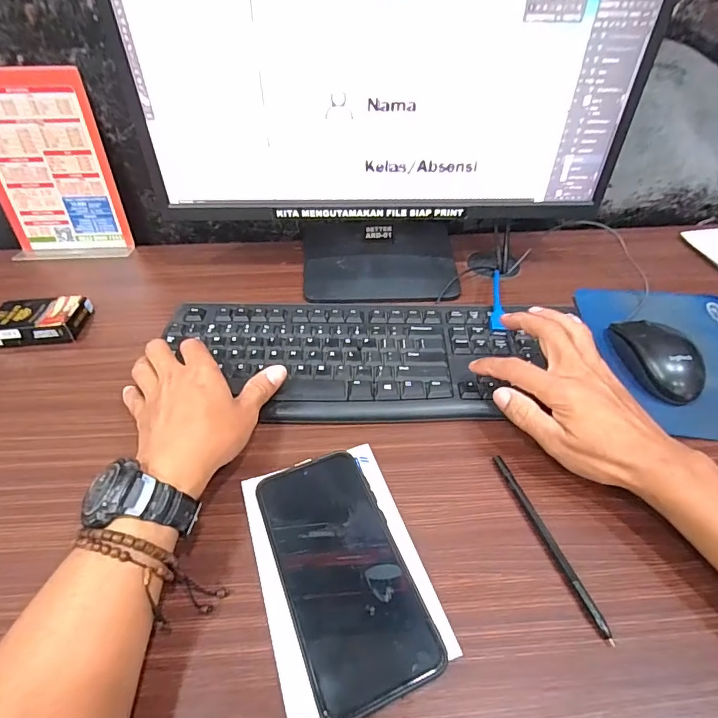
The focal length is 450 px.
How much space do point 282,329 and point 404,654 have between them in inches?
12.02

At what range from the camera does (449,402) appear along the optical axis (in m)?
0.403

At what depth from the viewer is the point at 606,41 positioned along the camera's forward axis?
16.34 inches

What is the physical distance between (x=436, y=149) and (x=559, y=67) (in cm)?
13.1

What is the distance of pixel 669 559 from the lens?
0.316 metres

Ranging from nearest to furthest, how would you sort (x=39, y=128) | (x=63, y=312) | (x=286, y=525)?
1. (x=286, y=525)
2. (x=63, y=312)
3. (x=39, y=128)

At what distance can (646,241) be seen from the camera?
650mm

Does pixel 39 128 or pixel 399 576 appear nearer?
pixel 399 576

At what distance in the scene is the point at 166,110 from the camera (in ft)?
1.482

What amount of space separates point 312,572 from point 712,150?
2.440 ft

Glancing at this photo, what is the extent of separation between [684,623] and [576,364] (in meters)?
0.180

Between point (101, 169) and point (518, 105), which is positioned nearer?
point (518, 105)

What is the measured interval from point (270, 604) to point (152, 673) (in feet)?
0.249

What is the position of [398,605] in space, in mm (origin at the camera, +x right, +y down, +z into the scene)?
(25, 155, 283)

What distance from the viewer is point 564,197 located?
513mm

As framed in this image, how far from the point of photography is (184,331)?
1.535 ft

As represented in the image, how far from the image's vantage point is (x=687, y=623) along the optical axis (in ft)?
0.946

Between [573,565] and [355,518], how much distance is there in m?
0.154

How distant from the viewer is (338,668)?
10.25 inches

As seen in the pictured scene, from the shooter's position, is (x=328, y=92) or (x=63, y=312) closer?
(x=328, y=92)

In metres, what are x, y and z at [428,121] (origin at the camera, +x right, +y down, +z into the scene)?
(0.071, -0.243, 0.460)

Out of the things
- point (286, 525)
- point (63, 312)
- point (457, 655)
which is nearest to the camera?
point (457, 655)

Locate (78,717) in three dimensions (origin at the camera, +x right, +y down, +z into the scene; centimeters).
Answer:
(-13.2, 16.8, 21.2)
